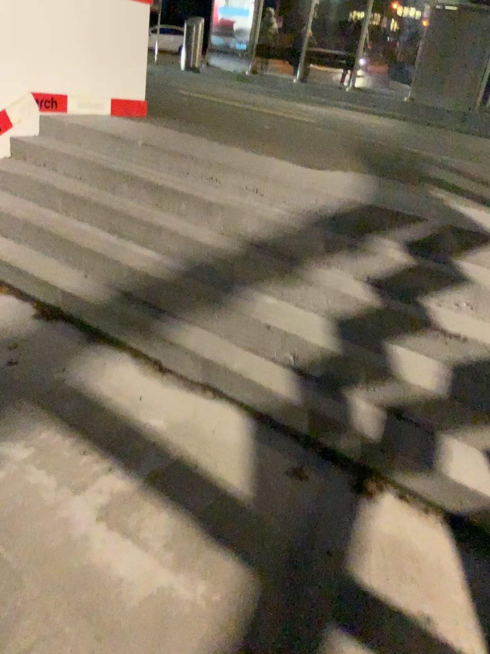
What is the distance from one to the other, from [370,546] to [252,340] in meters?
1.11

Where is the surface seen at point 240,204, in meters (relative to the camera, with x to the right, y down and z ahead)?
(-0.03, -0.71, 3.32)

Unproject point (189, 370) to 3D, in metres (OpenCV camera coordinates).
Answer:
(-0.27, 0.25, 2.62)

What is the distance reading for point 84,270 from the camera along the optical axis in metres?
3.24

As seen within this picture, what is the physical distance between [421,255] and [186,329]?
1.29 m

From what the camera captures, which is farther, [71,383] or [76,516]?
[71,383]

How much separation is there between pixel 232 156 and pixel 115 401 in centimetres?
210

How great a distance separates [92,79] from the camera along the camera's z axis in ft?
15.4

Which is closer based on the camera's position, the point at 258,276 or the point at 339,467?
the point at 339,467

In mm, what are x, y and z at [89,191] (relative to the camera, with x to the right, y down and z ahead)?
(-1051, -870, 3670)

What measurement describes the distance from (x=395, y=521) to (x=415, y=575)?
9.0 inches

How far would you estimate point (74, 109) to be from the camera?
4.61m

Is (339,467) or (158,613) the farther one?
(339,467)

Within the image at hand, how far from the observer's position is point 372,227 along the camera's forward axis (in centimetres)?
306

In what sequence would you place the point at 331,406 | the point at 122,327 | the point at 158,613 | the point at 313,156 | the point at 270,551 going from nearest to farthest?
1. the point at 158,613
2. the point at 270,551
3. the point at 331,406
4. the point at 122,327
5. the point at 313,156

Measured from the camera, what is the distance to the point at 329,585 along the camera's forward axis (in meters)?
1.72

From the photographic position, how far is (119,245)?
3305 millimetres

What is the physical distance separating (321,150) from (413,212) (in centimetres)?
198

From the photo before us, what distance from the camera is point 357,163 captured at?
470 centimetres

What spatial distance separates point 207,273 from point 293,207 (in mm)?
689

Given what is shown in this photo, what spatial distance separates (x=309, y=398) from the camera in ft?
7.83

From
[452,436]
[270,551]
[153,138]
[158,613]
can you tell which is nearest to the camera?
[158,613]

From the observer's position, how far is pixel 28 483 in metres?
1.92
